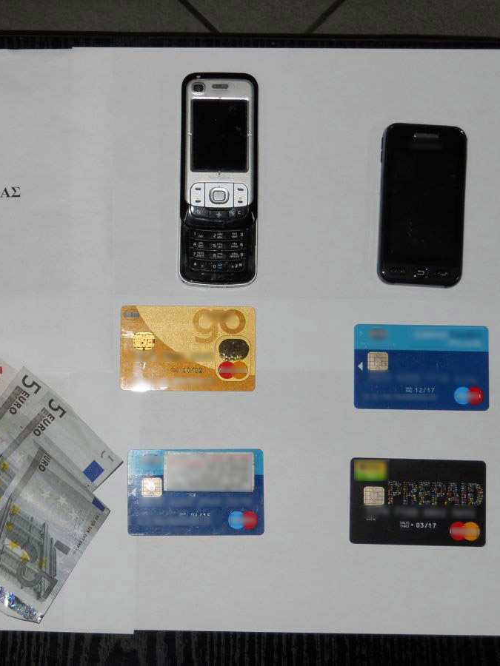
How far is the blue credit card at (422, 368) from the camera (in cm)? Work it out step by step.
Endpoints: (353, 366), (488, 368)
Real size ~ 8.6 cm
Size in the image = sqrt((488 - 353)**2 + (368 - 366)**2) = 135 px
Focal length ~ 1180 px
Distance = focal length * real size / size in the image = 1180 * 8.6 / 135 = 75.2 cm
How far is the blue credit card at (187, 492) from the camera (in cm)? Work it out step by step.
Endpoints: (127, 493), (263, 492)
Real size ~ 8.6 cm
Size in the image = sqrt((263 - 127)**2 + (493 - 492)**2) = 136 px
Distance = focal length * real size / size in the image = 1180 * 8.6 / 136 = 74.6 cm
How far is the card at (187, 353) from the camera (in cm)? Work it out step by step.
Endpoints: (120, 348), (255, 348)
Real size ~ 8.6 cm
Size in the image = 255 - 120 = 135 px
Distance = focal length * real size / size in the image = 1180 * 8.6 / 135 = 75.2 cm
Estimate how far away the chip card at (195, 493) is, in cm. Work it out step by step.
Endpoints: (127, 494), (264, 494)
Real size ~ 8.7 cm
Size in the image = 264 - 127 = 137 px
Distance = focal length * real size / size in the image = 1180 * 8.7 / 137 = 74.9 cm
